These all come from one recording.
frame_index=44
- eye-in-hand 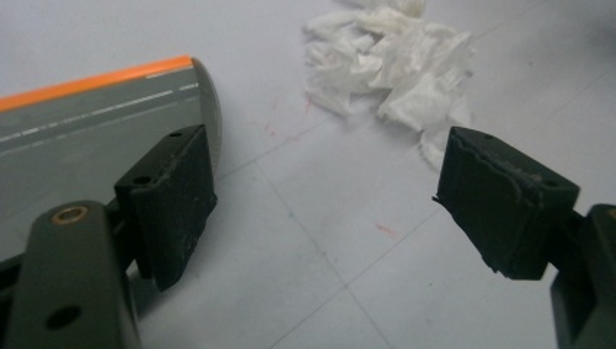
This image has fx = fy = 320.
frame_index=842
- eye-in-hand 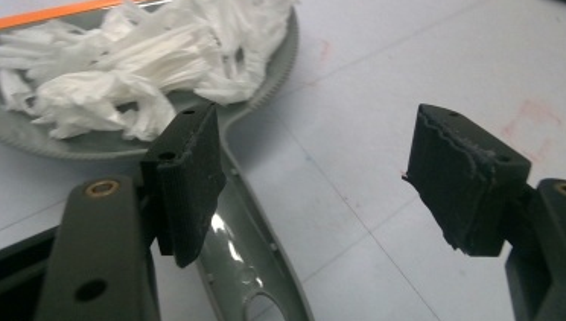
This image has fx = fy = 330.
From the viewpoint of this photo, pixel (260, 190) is 166 mm away.
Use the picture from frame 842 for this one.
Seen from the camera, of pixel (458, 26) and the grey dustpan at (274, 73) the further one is pixel (458, 26).
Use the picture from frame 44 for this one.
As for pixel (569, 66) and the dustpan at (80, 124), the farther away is pixel (569, 66).
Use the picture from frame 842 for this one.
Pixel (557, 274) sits 57 mm from the camera.
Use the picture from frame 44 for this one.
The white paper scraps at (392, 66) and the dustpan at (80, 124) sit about 205 mm from each other.
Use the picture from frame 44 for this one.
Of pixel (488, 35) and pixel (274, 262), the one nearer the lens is pixel (274, 262).
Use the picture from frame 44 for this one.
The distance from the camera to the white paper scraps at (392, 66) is 219 mm.
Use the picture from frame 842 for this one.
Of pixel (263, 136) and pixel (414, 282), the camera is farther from pixel (263, 136).
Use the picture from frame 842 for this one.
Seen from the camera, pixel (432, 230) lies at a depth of 162 mm.
